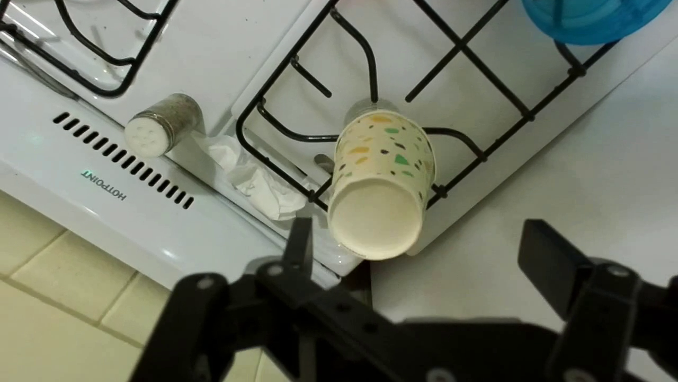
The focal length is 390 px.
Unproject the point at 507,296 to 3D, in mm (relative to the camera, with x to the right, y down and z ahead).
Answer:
(160, 101, 376)

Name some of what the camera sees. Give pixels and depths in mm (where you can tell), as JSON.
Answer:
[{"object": "stove panel", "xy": [154, 217], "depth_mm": 417}, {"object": "bottle", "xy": [168, 124], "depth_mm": 365}, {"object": "speckled cup", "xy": [383, 180]}]

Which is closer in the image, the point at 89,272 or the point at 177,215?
the point at 89,272

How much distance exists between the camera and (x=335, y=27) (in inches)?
15.20

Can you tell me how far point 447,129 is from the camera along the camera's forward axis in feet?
1.37

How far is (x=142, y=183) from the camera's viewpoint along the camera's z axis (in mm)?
427

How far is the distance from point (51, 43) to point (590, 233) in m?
0.57

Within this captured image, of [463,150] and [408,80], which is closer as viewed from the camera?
[408,80]

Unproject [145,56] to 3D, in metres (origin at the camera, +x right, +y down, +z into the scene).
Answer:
(-0.208, -0.144, 0.413)

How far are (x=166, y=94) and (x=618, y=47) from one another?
472 millimetres

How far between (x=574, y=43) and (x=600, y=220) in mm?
152

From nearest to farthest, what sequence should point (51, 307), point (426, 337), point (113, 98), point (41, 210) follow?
point (426, 337)
point (51, 307)
point (41, 210)
point (113, 98)

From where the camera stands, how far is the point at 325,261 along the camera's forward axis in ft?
1.68

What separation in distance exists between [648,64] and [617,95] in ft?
0.13

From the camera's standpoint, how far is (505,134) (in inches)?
16.62

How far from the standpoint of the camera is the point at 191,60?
412 mm

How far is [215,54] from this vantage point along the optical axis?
409 millimetres

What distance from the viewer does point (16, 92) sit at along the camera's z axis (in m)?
0.40
